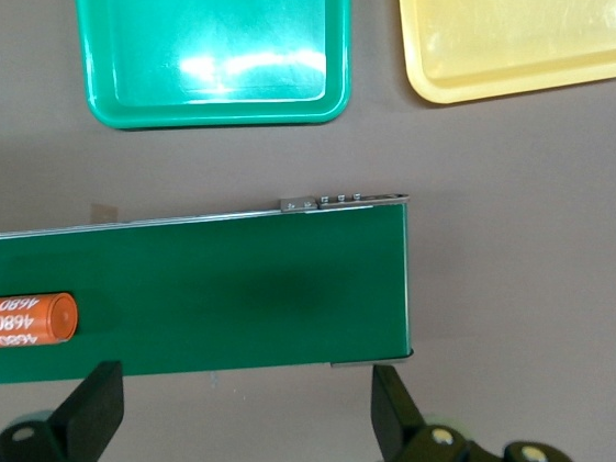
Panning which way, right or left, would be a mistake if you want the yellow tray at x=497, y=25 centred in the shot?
left

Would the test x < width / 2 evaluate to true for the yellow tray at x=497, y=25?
no

